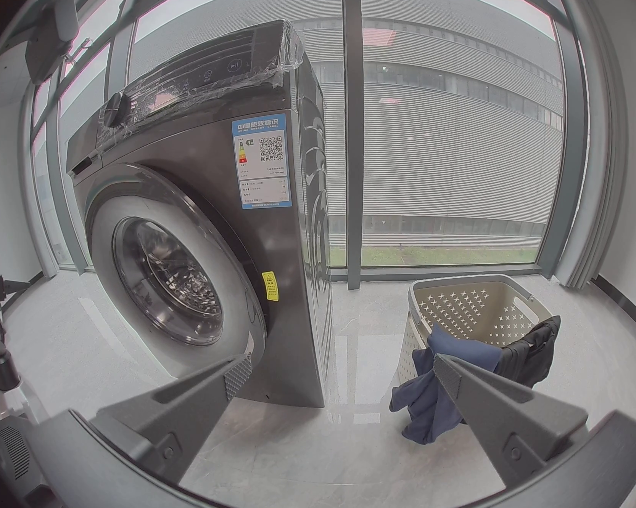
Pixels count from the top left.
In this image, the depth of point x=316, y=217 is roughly 34.8 centimetres.
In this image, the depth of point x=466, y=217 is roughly 95.0 centimetres.
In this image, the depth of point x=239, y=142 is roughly 20.8 centimetres.
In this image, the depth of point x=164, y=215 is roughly 23.4 centimetres.
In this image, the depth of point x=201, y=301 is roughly 45.7 centimetres.
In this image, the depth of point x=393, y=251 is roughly 109.6 centimetres.
